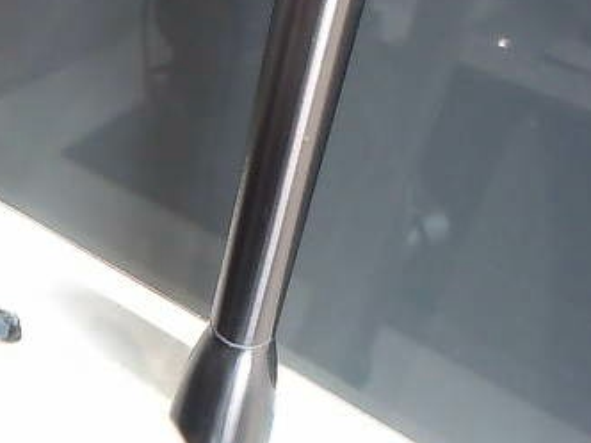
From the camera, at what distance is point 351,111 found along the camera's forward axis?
0.311 metres

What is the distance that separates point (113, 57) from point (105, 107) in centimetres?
2.7

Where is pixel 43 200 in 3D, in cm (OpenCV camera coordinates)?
(-13.3, -1.1, 42.2)

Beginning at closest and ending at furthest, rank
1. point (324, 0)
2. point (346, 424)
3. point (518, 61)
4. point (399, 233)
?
point (324, 0) < point (518, 61) < point (399, 233) < point (346, 424)

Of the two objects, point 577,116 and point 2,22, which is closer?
point 577,116

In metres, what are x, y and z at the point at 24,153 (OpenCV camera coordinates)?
(-0.138, -0.034, 0.406)

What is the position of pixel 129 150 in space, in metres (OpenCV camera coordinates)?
(-0.076, -0.033, 0.367)

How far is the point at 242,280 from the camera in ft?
0.901

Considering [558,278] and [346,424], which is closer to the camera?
[558,278]

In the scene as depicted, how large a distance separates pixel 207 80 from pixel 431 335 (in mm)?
141

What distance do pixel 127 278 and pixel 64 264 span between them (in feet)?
0.118

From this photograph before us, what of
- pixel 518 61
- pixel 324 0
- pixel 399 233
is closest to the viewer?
pixel 324 0

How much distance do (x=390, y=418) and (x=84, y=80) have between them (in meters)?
0.208

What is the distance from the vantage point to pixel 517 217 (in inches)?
11.84

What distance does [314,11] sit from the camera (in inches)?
8.15

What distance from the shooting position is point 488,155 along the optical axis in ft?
0.964

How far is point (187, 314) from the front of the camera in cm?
40.8

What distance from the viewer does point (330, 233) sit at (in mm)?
347

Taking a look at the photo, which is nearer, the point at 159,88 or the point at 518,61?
the point at 518,61

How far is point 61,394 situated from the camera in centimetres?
8.1

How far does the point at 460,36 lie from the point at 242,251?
10.4cm

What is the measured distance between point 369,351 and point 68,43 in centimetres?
19.1

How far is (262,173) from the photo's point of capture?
0.244 metres
